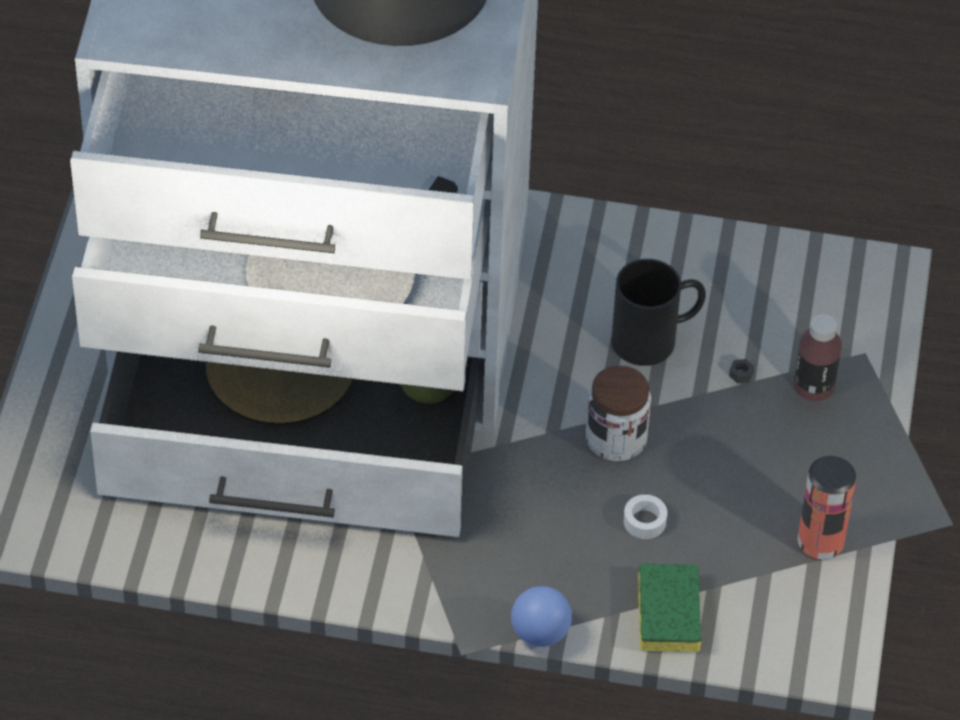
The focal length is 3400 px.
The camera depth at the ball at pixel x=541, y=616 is 3.7 meters.
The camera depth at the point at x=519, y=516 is 3.9 meters.
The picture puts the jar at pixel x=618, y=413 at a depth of 3.9 meters.
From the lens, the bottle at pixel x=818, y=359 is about 3.9 meters away.
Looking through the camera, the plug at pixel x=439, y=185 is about 3.6 meters away.
